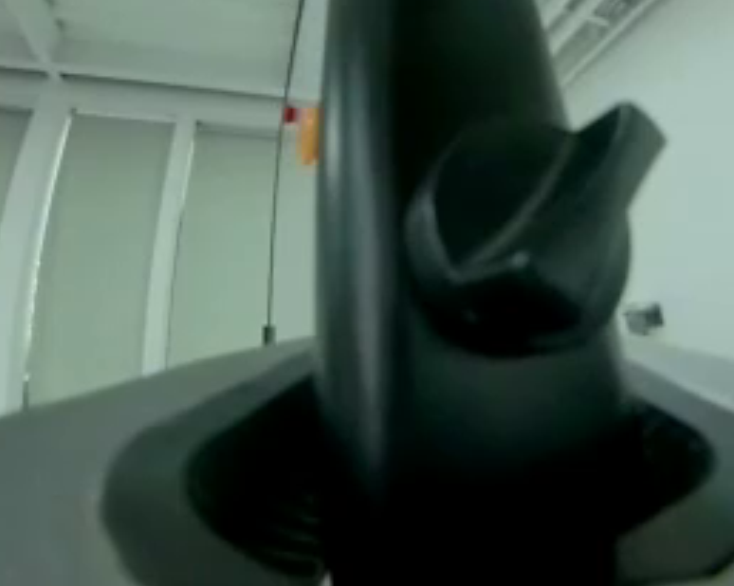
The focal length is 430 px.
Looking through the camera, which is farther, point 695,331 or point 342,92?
point 695,331

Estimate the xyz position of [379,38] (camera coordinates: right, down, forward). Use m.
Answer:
(0.001, -0.040, 0.061)

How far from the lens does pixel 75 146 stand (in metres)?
2.386

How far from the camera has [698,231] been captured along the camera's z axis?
4.786 feet

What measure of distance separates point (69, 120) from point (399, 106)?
3.148 meters

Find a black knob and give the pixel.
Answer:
(527, 211)

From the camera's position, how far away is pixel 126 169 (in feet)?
8.058

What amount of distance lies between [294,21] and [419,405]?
96.99 inches

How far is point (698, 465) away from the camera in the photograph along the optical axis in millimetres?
75

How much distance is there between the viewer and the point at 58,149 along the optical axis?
7.504 ft

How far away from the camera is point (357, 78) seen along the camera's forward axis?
0.062m

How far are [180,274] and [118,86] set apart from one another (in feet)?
4.134

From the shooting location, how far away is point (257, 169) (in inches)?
104.38

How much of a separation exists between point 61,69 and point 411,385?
10.074ft

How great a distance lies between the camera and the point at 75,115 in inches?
94.09

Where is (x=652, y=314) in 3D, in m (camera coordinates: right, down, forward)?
(1.204, 0.167, 1.671)

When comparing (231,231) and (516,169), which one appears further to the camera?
(231,231)
